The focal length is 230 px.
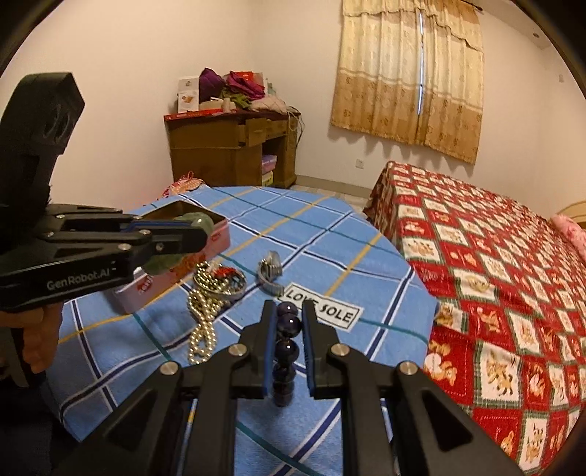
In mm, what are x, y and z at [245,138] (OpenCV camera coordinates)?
(-235, -634, 1161)

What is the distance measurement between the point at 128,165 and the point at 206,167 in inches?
20.10

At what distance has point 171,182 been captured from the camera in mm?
1431

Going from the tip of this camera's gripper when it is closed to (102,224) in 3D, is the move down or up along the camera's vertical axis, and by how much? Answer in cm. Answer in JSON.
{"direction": "up", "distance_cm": 5.3}

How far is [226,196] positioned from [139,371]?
0.414 m

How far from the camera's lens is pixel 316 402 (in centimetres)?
14.6

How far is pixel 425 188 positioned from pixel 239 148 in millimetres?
993

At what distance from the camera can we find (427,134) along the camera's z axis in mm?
1488

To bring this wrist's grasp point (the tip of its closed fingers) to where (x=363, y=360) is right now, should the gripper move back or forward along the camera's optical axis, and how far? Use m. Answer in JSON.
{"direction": "back", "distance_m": 0.059}

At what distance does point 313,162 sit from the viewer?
2.203 metres

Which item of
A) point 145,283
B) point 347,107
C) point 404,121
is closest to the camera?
point 145,283

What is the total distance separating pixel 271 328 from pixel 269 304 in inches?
0.82

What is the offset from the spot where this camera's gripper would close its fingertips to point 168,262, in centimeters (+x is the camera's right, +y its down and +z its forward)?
(-8.6, -2.7, 1.7)

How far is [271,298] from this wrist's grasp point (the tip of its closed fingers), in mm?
132

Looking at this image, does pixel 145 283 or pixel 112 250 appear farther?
pixel 145 283

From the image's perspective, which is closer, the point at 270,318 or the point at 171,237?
the point at 270,318

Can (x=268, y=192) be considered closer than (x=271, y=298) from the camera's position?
No

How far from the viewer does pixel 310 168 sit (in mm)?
2247

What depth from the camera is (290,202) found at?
472 mm

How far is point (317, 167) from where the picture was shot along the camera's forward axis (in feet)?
7.277

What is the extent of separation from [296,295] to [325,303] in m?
0.036

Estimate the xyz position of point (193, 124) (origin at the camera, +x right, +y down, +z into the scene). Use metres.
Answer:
(-0.573, -0.777, 1.152)

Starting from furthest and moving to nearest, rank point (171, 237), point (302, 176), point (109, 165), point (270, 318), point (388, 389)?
point (302, 176) → point (109, 165) → point (171, 237) → point (270, 318) → point (388, 389)

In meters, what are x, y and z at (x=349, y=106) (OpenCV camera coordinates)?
(0.580, -1.316, 1.696)

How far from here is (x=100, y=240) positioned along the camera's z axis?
0.083 meters

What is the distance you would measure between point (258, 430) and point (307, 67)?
95.37 inches

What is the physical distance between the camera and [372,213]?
1.470 meters
